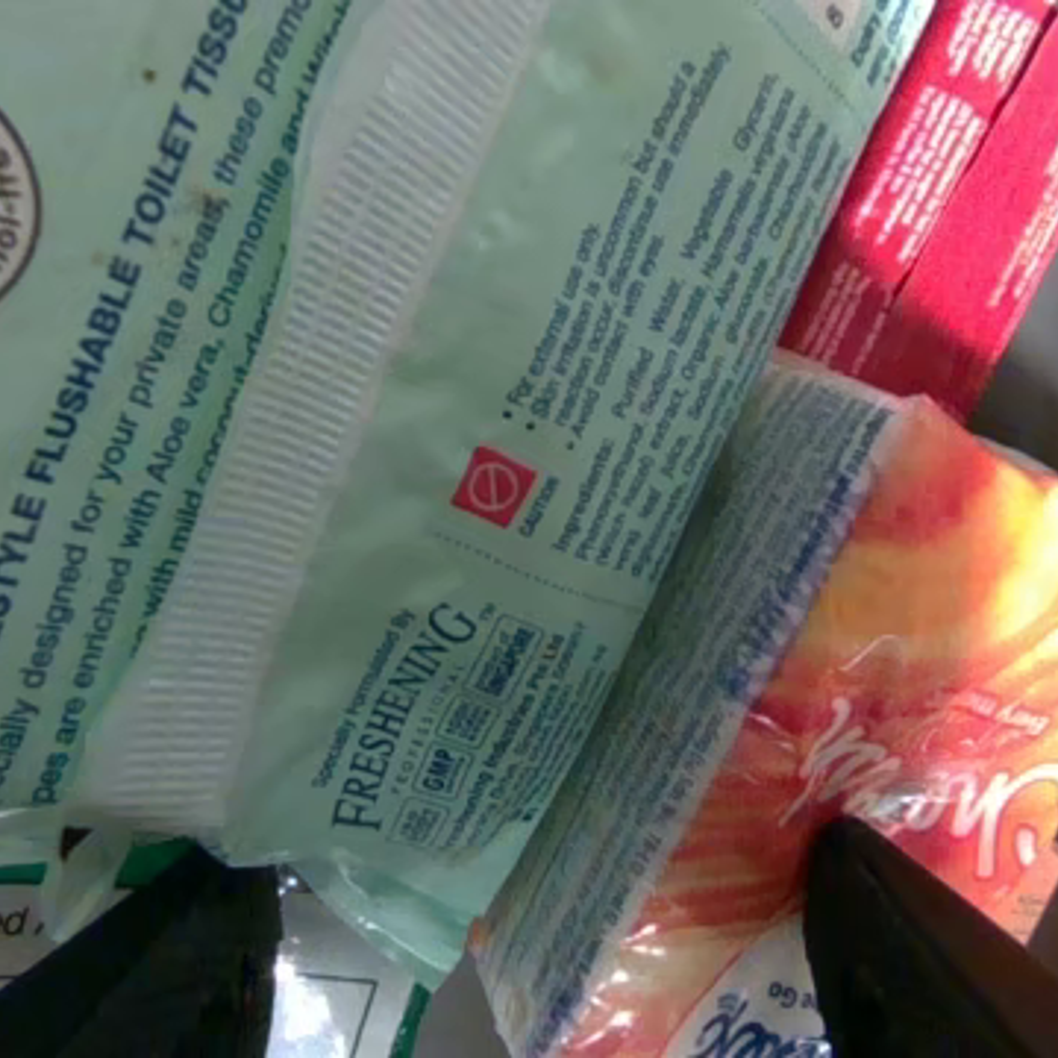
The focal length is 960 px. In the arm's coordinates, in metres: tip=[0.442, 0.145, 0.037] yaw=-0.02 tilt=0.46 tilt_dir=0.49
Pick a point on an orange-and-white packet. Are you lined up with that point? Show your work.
Orange-and-white packet: pixel (968, 648)
Spot straight below the gripper: (522, 867)
Offset right in the picture ≈ 0.036 m
Offset up in the picture ≈ 0.025 m
Picture right, in the arm's axes = (cos(yaw), sin(yaw)) = (cos(-0.02), sin(-0.02)) = (1.000, -0.020)
Picture up, in the arm's axes = (-sin(yaw), cos(yaw)) = (0.020, 1.000)
Move = offset right · picture right + offset up · picture up = 0.036 · (1.000, -0.020) + 0.025 · (0.020, 1.000) = (0.036, 0.024) m
Goal = tip + move = (0.442, 0.145) + (0.036, 0.024) = (0.478, 0.169) m
Distance to move = √(0.036² + 0.024²) = 0.043 m
Lined up (within 0.02 m)? 0.043 ≥ 0.02, so no
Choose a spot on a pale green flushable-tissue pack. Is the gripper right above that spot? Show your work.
Pale green flushable-tissue pack: pixel (174, 442)
Spot straight below the gripper: (522, 867)
Offset right in the picture ≈ -0.030 m
Offset up in the picture ≈ 0.046 m
Picture right, in the arm's axes = (cos(yaw), sin(yaw)) = (cos(-0.02), sin(-0.02)) = (1.000, -0.020)
Picture up, in the arm's axes = (-sin(yaw), cos(yaw)) = (0.020, 1.000)
Move = offset right · picture right + offset up · picture up = -0.030 · (1.000, -0.020) + 0.046 · (0.020, 1.000) = (-0.029, 0.047) m
Goal = tip + move = (0.442, 0.145) + (-0.029, 0.047) = (0.413, 0.192) m
Distance to move = √((-0.029)² + 0.047²) = 0.055 m
Lined up (within 0.02 m)? 0.055 ≥ 0.02, so no
